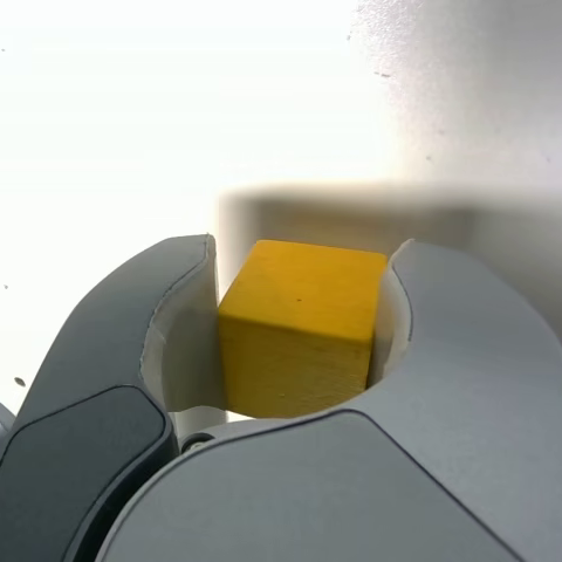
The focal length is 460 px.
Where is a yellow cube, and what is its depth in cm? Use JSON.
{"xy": [297, 307], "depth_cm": 11.2}
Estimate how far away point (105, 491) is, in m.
0.06
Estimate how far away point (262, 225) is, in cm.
16.6
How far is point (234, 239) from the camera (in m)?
0.17
